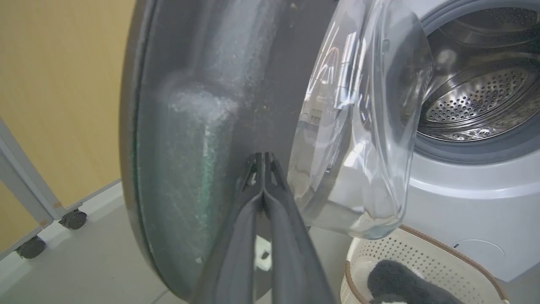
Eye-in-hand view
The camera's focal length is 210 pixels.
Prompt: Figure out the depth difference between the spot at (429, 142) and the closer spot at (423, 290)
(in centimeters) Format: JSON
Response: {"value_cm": 6.6}

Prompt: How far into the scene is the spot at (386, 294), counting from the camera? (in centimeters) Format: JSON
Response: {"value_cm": 42.4}

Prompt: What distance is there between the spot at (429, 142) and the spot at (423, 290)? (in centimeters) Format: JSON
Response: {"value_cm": 31.8}

